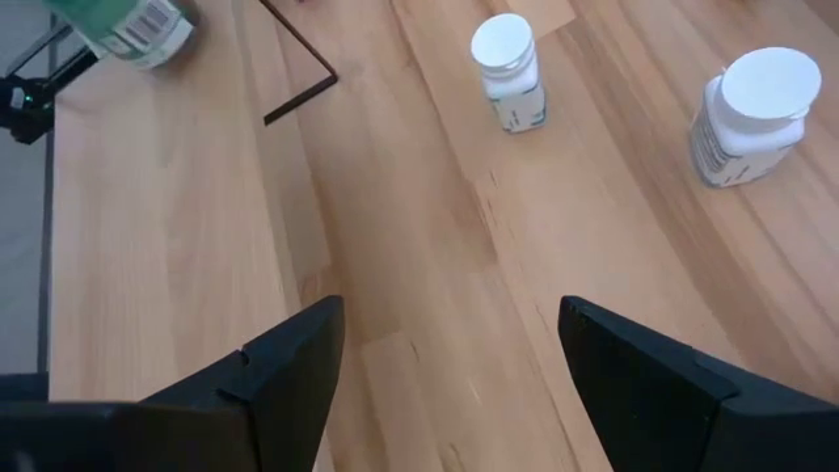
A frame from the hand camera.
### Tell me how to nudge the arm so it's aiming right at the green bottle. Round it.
18 cm to the left, 9 cm up

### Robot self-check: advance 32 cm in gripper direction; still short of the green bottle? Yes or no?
no

